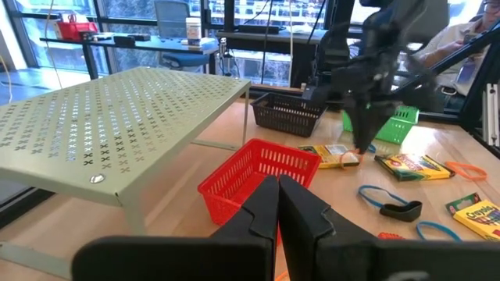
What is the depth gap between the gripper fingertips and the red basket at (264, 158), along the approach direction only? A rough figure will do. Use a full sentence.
The remaining forward travel before the fingers are even with the red basket at (264, 158) is 28 cm.
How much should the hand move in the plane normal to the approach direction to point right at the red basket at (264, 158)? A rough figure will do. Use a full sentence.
Aligning the claw with the red basket at (264, 158) in the gripper frame takes 1 cm right and 11 cm down.
